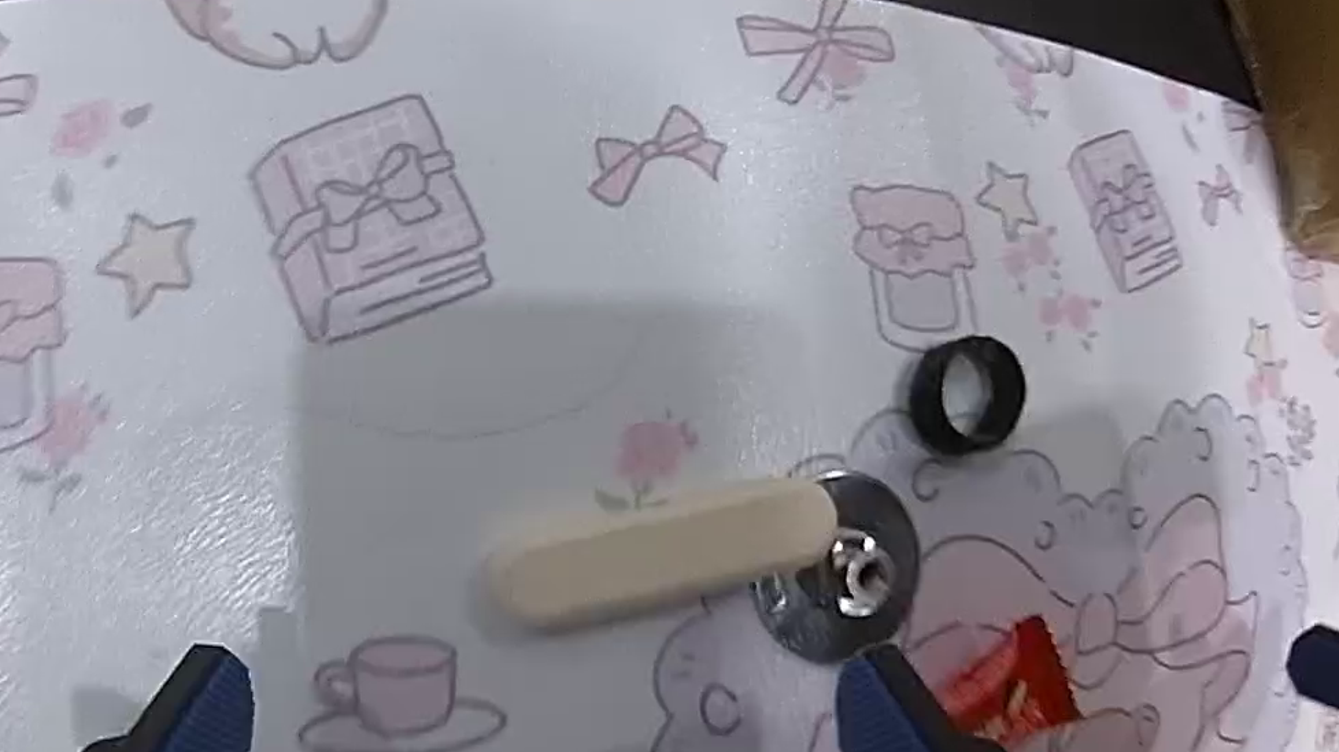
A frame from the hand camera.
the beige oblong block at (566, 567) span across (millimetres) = 16
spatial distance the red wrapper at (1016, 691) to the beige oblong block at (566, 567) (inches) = 3.6
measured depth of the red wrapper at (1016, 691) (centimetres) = 13.9
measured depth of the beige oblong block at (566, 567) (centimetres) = 13.5
